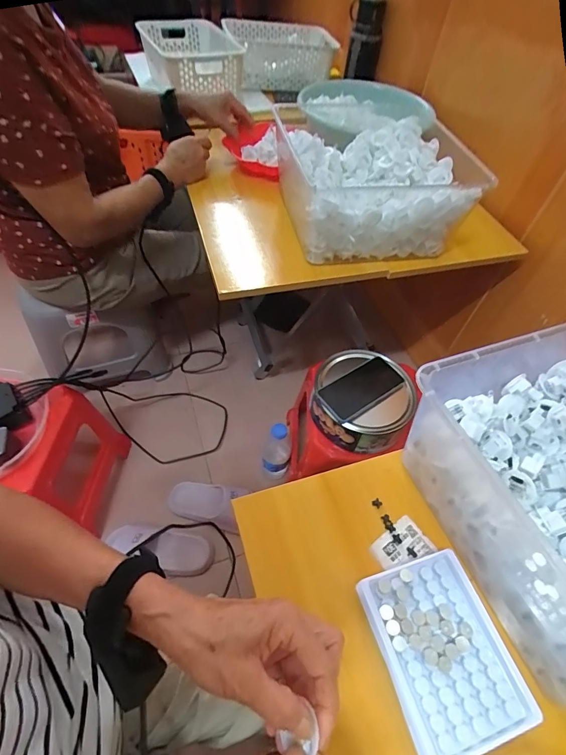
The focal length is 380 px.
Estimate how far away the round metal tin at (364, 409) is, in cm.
71.8
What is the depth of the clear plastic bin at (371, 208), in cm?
72.6
